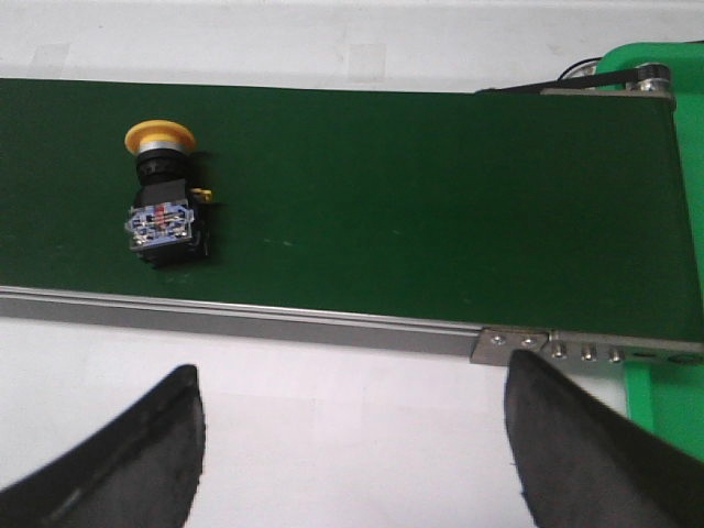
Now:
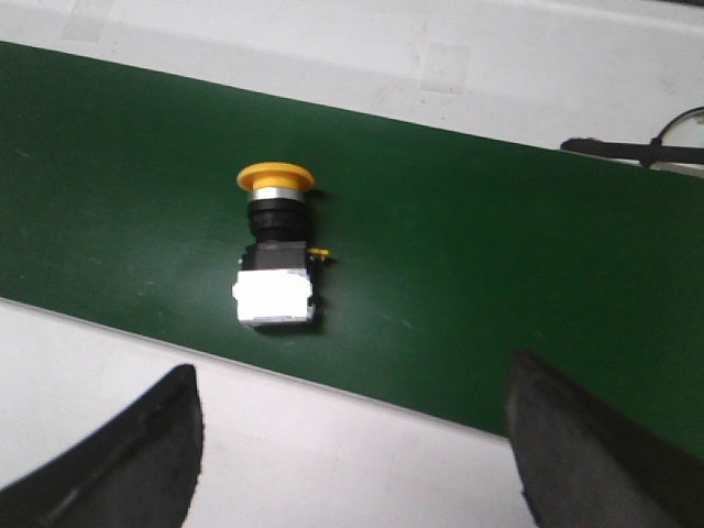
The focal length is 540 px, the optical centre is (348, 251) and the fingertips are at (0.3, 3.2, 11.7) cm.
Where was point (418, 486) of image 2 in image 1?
[390, 410]
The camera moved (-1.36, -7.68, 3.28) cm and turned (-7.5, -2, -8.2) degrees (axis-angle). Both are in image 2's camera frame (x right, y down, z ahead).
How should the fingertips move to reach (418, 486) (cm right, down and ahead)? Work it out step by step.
In image 1: (390, 410)
Lens distortion: small
Corrected for the turn = (390, 410) rotated by (7.5, 2, 8.2) degrees = (390, 342)
Shift in y = 342 - 486 = -144 px
Pixels from centre = 342 - 251 = 91 px
Depth = (focal length · move down - pixels from centre · move ahead) / shift = (540 · (-7.68) - 91 · 3.28) / (-144) = (-4147.2 - 298.48) / (-144) = -4445.68 / (-144) = 30.9 cm
Right of the camera = (x - centre x) · depth / focal length = (418 - 348) · 30.9 / 540 = 4.0 cm
Down from the camera = (y - centre y) · depth / focal length = (486 - 251) · 30.9 / 540 = 13.4 cm
Offset = (right, down, depth) - fingertips = (4.0, 13.4, 30.9) - (0.3, 3.2, 11.7) = (3.7, 10.2, 19.2) cm
If I closed now, would that point be between the fingertips? no
